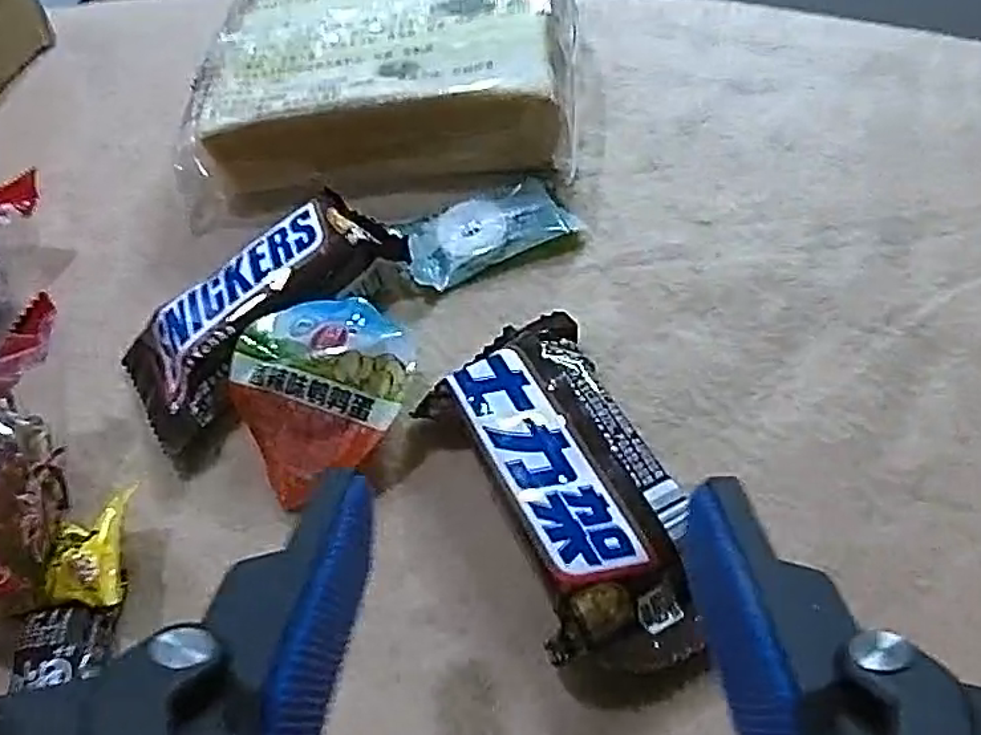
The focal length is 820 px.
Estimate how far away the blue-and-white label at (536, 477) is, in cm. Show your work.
True span ≈ 1.6 cm
Opposite edges: (510, 494), (582, 449)
Apparent span = √((582 - 510)² + (494 - 449)²) = 85 px
Distance from the camera = focal length · true span / apparent span = 820 · 1.6 / 85 = 15.4 cm
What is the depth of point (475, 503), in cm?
16.7
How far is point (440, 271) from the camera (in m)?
0.203
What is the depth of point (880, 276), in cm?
18.9
